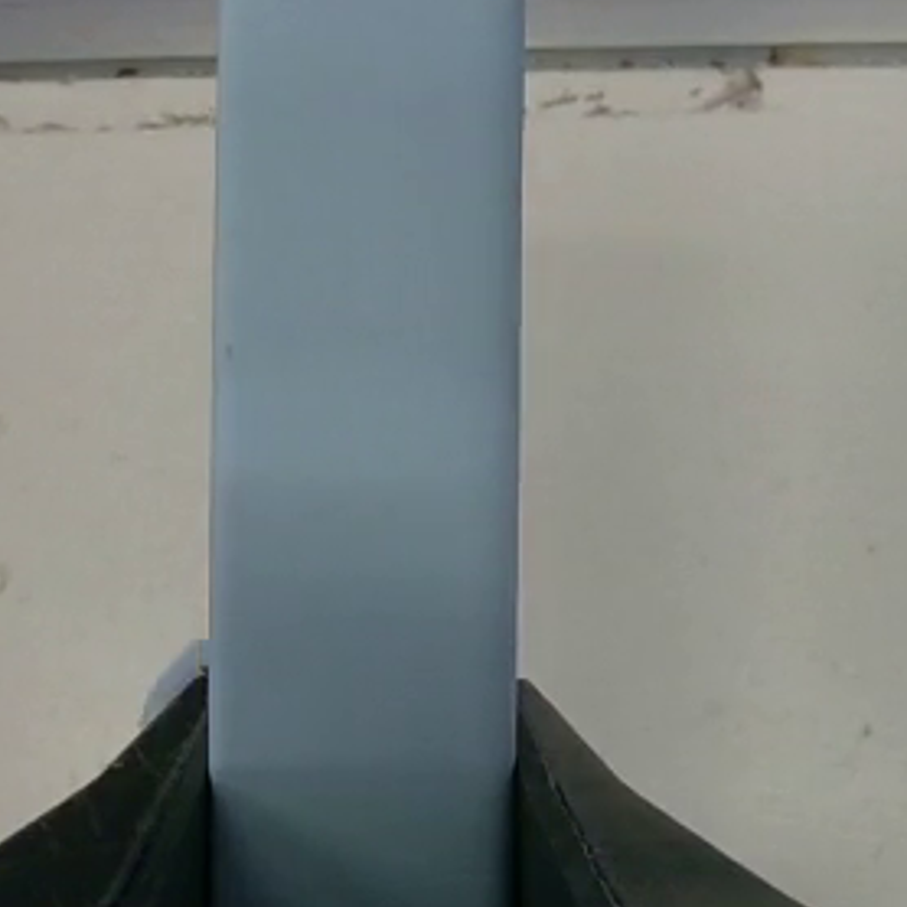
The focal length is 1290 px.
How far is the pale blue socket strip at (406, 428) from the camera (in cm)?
10.8
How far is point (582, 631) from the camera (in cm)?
30.6
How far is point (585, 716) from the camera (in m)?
0.301
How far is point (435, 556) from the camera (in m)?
0.108
